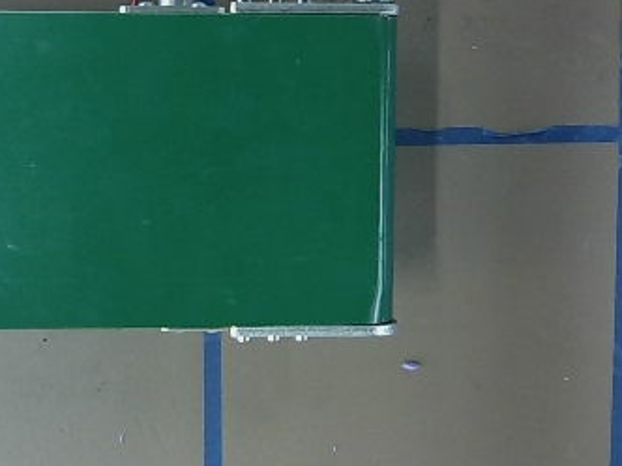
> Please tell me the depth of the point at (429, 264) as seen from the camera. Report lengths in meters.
0.49 m
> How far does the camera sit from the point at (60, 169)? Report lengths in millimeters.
396 mm
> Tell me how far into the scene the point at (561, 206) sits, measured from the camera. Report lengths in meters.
0.50 m
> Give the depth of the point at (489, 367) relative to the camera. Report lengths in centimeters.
51 cm
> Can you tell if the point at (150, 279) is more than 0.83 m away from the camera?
no
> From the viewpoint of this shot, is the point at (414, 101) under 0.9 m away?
yes
